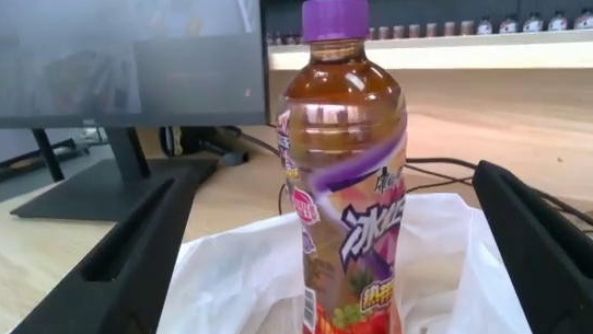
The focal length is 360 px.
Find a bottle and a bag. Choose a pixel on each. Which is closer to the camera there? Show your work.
Bottle: pixel (348, 188), depth ≈ 16.5 cm
Bag: pixel (236, 298), depth ≈ 25.5 cm
Depths: 16.5 < 25.5
Closer: bottle
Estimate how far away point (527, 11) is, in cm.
161.7
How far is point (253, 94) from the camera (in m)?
0.417
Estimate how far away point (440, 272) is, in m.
0.243
